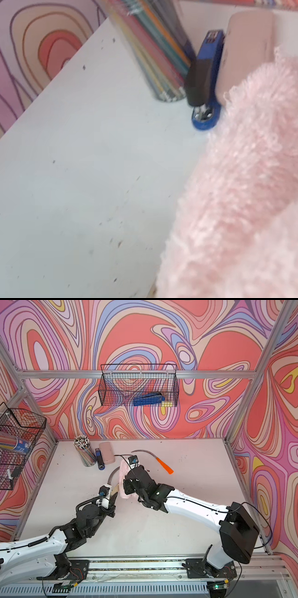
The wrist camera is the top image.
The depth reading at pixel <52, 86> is 60 cm.
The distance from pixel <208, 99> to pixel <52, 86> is 32 cm.
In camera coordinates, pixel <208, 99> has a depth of 38 cm.
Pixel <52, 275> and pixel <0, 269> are 8 cm apart.
